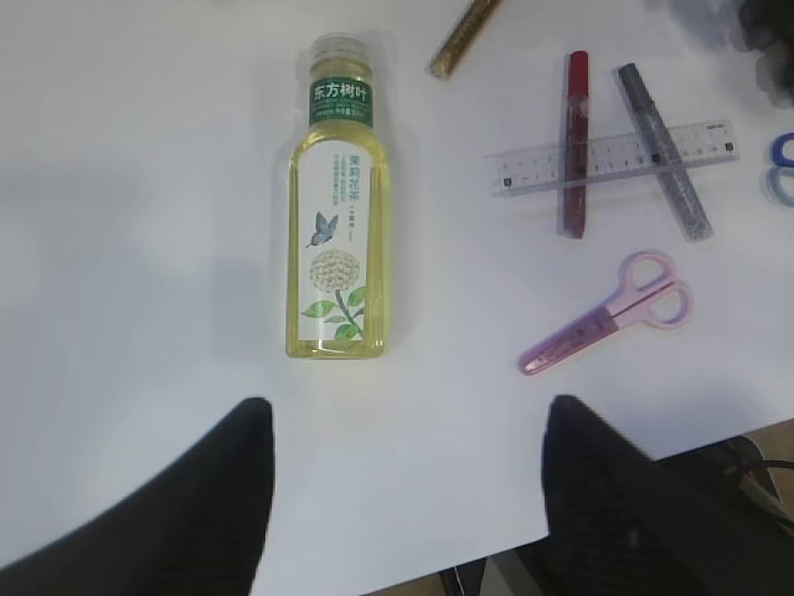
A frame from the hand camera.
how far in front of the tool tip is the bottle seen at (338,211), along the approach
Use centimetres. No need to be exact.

about 24 centimetres

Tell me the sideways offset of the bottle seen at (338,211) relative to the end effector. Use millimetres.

left 38 millimetres

